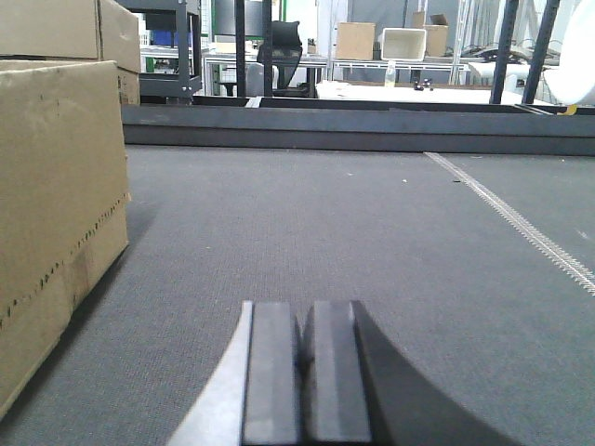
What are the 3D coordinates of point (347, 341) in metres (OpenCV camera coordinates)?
(0.010, 0.028, 0.095)

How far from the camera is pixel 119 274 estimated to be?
1.486 feet

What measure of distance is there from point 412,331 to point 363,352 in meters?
0.311

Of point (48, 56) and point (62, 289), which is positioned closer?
point (62, 289)

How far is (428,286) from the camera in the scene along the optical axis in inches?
17.66

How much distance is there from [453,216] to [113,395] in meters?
0.474

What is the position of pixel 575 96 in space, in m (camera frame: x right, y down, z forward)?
(0.918, -0.367, 1.521)

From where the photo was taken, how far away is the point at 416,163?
87.1 centimetres

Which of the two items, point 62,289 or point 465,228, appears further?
point 465,228

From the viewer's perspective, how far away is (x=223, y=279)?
450 millimetres

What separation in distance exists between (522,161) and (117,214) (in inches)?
29.75

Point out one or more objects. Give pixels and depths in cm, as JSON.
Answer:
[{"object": "carton", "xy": [56, 214], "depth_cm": 33.9}]

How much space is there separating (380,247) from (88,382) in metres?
0.326

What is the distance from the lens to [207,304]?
16.08 inches

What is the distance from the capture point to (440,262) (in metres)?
0.497

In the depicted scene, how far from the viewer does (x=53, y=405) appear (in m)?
0.296

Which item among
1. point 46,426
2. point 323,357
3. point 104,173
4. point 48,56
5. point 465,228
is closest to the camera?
point 323,357

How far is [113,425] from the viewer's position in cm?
28.4
